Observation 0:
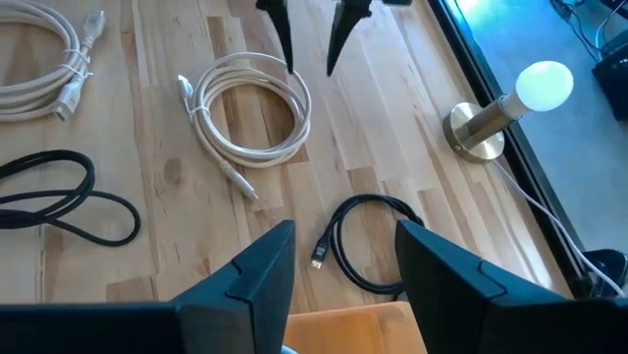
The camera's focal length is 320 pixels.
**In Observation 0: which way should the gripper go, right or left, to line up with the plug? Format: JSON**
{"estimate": "left"}

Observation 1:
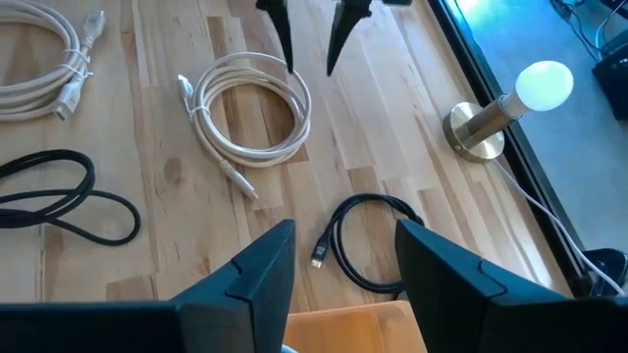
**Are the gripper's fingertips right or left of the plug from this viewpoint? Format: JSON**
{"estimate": "right"}

